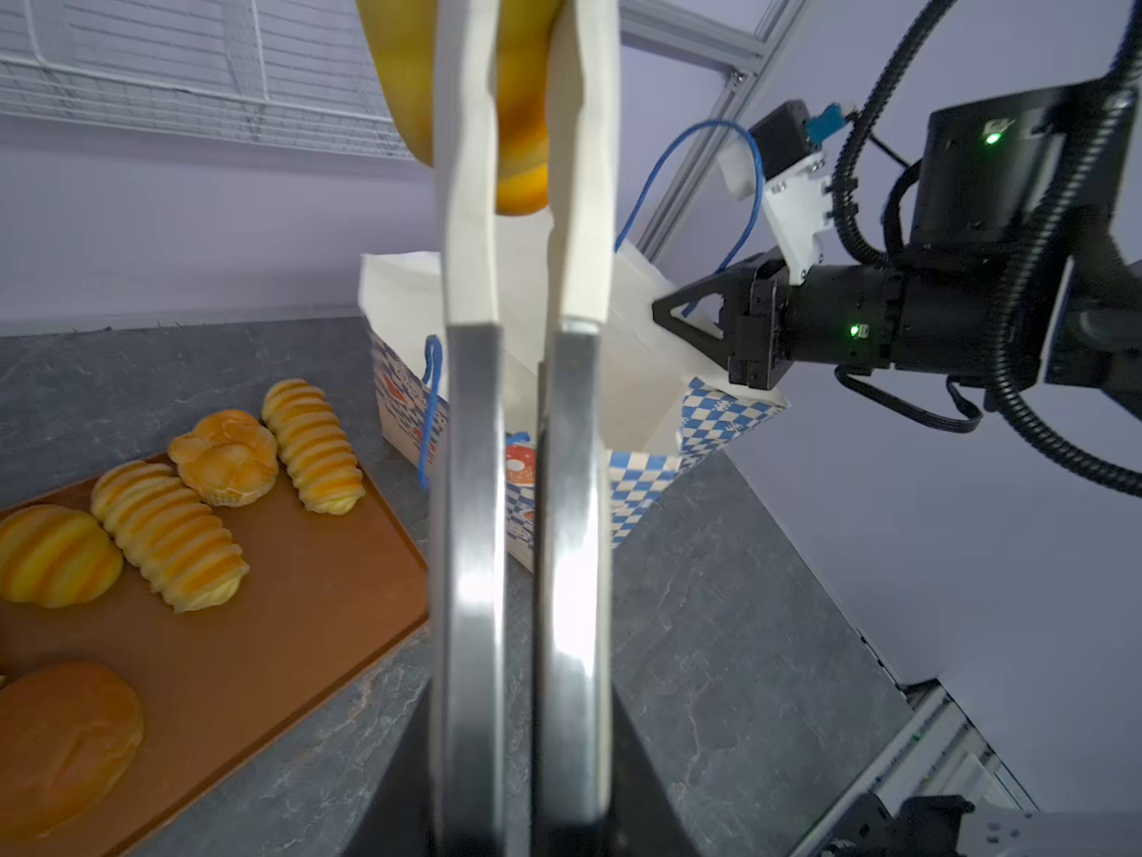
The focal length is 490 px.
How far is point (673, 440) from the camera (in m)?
0.352
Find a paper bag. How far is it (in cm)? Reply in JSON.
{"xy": [675, 408], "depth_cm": 35.4}
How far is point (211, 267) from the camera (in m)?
0.576
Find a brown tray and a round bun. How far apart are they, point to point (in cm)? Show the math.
Brown tray: pixel (231, 671), depth: about 39.3 cm
Round bun: pixel (43, 753), depth: about 30.0 cm
Difference in the image plane: about 6.4 cm
Depth difference = 39.3 - 30.0 = 9.3 cm
Straight-line distance = sqrt(difference in the image plane^2 + depth difference^2) = sqrt(6.4^2 + 9.3^2) = 11.3 cm
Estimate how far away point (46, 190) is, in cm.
45.5
